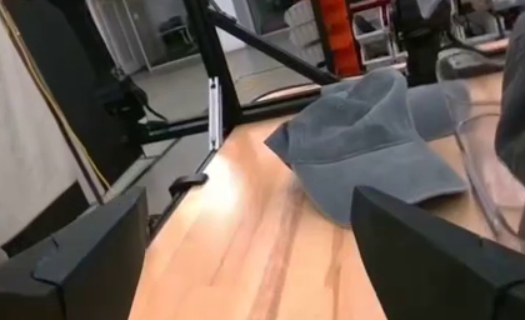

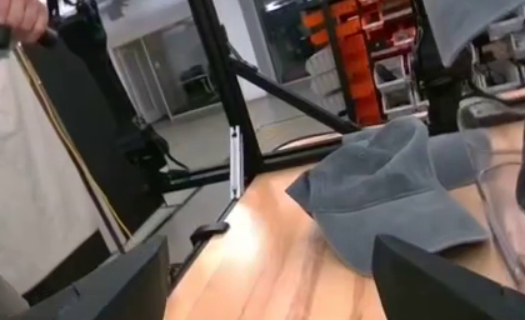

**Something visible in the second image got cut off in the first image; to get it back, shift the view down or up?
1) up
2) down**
1

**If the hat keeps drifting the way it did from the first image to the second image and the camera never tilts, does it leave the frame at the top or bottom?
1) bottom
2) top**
1

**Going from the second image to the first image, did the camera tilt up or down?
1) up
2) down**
2

